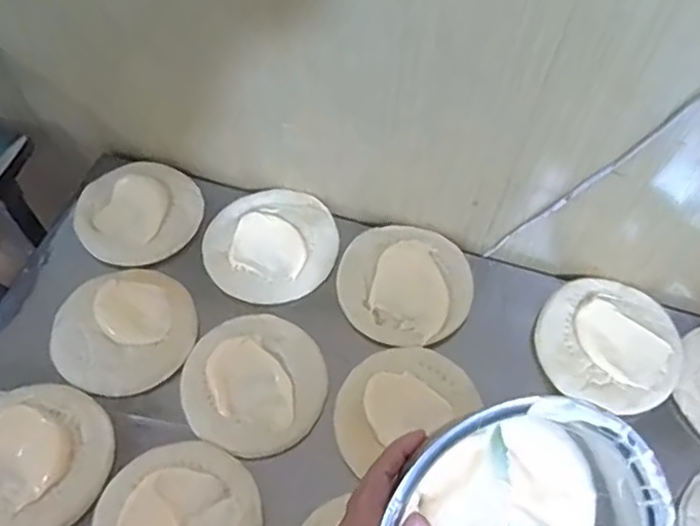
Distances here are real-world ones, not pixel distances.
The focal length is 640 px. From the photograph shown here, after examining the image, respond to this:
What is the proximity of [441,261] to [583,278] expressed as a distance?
16.2cm

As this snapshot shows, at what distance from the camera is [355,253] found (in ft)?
2.411

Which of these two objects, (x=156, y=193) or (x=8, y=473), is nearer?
(x=8, y=473)

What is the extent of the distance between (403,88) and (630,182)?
0.229 metres

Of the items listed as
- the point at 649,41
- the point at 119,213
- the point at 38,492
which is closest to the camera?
the point at 649,41

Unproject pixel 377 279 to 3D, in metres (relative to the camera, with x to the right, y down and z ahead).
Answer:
(0.030, 0.019, 0.716)

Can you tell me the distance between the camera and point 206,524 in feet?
1.902

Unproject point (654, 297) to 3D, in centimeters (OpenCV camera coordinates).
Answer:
(34.8, 3.9, 73.2)

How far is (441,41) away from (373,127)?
0.139 m

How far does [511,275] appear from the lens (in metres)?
0.772

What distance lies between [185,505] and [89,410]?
140 mm

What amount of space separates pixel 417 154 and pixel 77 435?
1.441ft

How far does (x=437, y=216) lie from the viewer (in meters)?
0.736

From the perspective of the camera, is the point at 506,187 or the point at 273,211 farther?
the point at 273,211

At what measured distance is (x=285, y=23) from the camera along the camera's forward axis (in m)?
0.600

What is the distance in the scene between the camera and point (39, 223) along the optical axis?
2.760 ft

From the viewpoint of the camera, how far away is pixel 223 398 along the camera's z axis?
63.6cm

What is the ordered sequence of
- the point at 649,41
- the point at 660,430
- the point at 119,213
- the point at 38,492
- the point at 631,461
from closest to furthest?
the point at 631,461 → the point at 649,41 → the point at 38,492 → the point at 660,430 → the point at 119,213

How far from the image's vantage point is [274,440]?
0.633 metres

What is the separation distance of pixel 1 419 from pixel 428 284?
17.76 inches

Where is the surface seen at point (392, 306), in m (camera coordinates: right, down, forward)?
(0.047, 0.048, 0.703)

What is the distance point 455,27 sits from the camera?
0.525 meters
